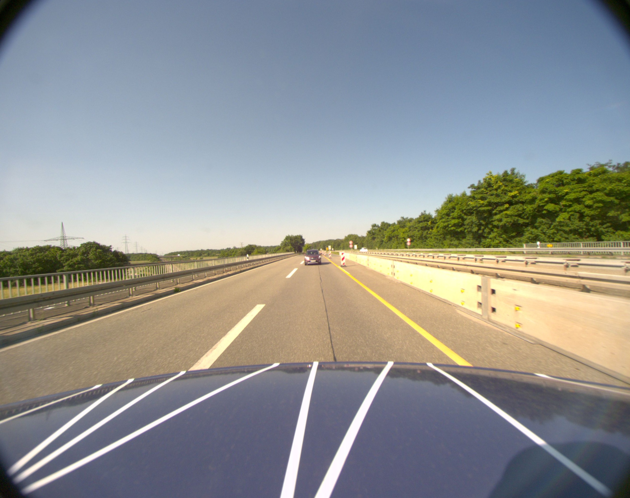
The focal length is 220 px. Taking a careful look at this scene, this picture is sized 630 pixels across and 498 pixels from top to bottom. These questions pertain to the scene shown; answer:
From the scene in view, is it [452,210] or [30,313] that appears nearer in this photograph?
[30,313]

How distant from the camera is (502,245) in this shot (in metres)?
28.4

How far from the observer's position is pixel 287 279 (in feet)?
40.7

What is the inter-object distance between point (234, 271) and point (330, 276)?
341 inches

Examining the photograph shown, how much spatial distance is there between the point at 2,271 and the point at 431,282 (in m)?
124

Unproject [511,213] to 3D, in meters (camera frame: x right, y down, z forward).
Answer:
(22.53, -4.41, 25.53)

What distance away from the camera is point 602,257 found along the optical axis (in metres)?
15.9

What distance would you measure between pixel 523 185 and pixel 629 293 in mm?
32027

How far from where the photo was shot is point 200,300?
7.81 meters

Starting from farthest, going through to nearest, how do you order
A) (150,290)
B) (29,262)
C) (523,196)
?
(29,262)
(523,196)
(150,290)

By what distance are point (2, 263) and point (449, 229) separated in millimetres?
128188

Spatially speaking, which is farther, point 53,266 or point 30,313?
point 53,266

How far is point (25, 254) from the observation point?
7424 cm

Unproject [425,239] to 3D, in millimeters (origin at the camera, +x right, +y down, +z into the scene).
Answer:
(22691, -2518, 45945)

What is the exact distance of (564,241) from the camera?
71.6 ft

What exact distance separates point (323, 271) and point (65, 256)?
108 meters

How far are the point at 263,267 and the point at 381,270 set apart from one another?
496 inches

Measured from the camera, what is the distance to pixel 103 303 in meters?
7.43

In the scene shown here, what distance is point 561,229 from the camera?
22.2 meters

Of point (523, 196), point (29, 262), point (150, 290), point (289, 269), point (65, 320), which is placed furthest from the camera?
point (29, 262)

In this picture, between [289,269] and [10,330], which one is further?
[289,269]

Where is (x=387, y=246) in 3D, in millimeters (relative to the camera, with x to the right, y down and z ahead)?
(22649, -1538, 70778)

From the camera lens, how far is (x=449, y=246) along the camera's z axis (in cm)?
3745
